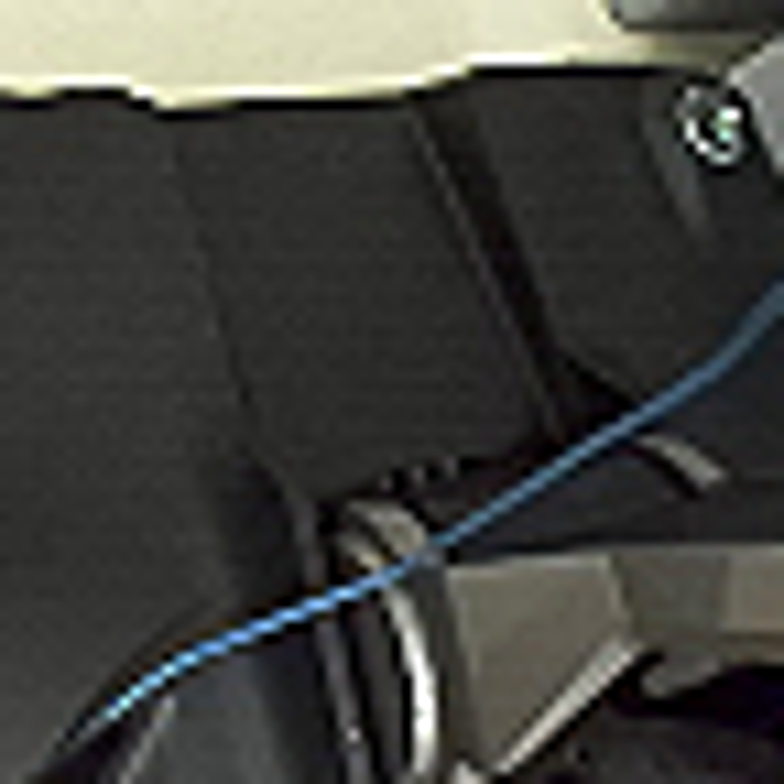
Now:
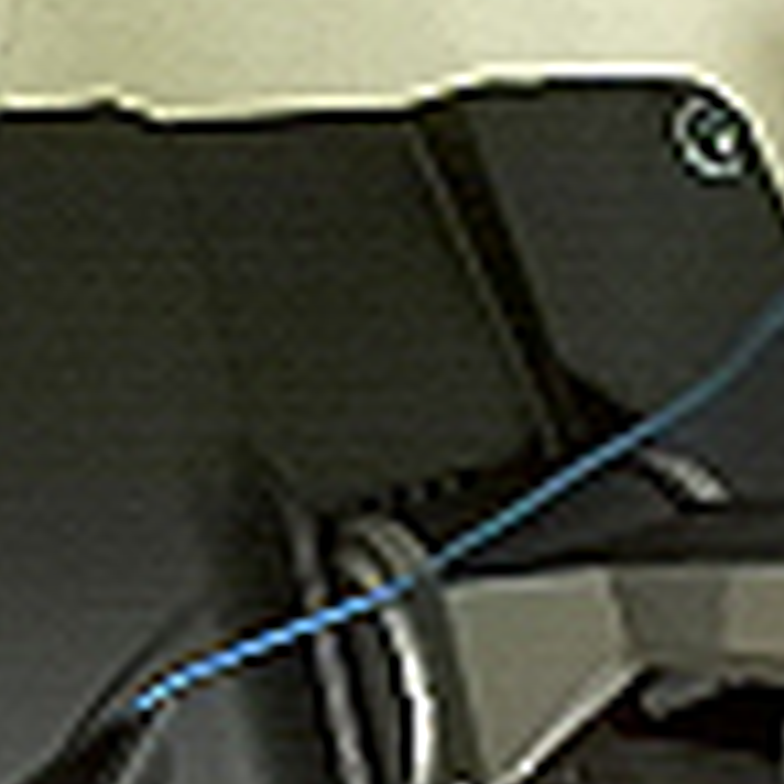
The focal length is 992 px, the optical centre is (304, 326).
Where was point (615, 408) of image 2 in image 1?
[614, 392]
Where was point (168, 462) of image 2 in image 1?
[169, 447]
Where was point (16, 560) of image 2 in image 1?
[17, 544]
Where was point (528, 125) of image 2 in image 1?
[528, 112]
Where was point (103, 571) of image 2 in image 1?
[104, 555]
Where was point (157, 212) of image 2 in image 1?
[158, 197]
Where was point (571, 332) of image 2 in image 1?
[572, 317]
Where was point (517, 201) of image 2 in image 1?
[518, 186]
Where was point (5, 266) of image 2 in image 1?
[5, 251]
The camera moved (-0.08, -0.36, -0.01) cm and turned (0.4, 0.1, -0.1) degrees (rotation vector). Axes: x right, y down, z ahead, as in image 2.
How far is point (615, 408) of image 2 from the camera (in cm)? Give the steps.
Same point in image 1: (614, 392)
Lens distortion: small
With the camera's turn undone = (614, 392) rotated by (-0.4, -0.1, 0.1) degrees = (612, 399)
Parallax in y = 399 − 408 = -9 px, too small to triangulate
Depth by eye ≈ 54.7 cm
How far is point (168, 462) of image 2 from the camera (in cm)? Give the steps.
Same point in image 1: (169, 447)
Lens distortion: small
With the camera's turn undone = (169, 447) rotated by (-0.4, -0.1, 0.1) degrees = (167, 454)
Parallax in y = 454 − 462 = -8 px, too small to triangulate
Depth by eye ≈ 44.7 cm
